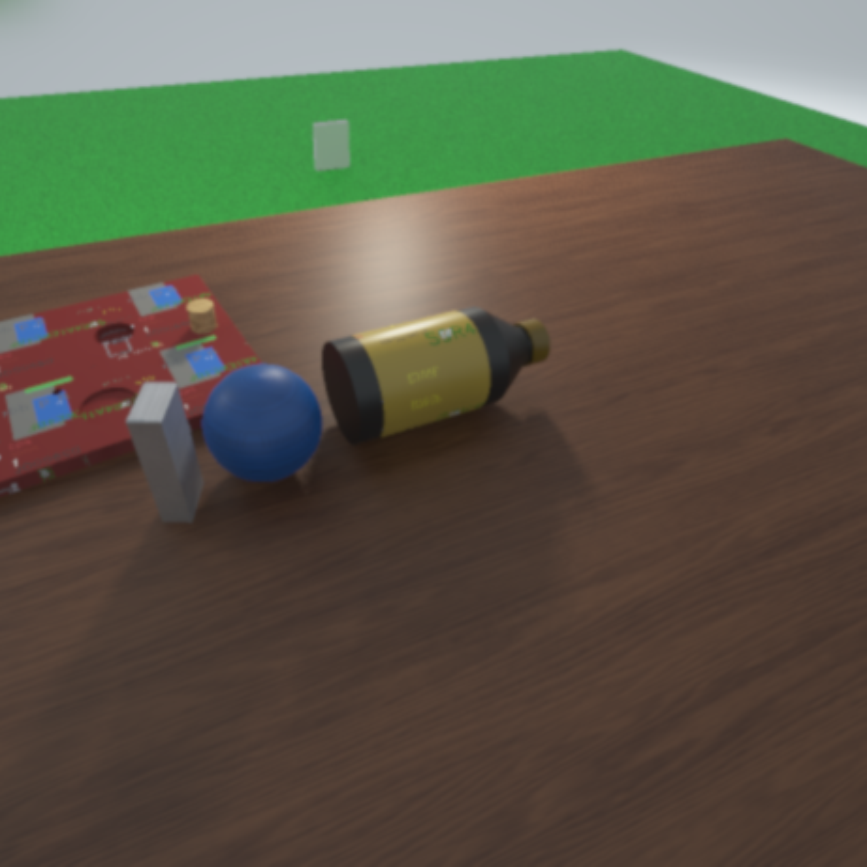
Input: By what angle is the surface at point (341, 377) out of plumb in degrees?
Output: 2
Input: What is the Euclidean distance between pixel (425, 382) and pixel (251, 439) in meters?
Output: 0.106
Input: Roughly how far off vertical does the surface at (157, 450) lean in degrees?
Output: 0
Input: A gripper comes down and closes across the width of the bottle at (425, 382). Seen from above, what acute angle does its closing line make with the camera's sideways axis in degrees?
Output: 58
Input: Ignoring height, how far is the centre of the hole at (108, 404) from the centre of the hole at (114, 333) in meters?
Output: 0.083
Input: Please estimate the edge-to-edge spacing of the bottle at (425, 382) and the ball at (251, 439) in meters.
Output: 0.017
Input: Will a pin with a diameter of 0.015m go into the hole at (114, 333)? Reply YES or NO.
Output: YES
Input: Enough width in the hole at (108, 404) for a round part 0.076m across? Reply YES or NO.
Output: NO
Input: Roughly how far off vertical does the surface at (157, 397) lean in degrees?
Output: 89
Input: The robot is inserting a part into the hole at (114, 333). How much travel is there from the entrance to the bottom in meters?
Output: 0.008
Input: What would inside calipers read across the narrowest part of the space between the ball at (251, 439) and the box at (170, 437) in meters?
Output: 0.007
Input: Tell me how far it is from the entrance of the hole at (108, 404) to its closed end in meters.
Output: 0.004
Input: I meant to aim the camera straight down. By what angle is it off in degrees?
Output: 46
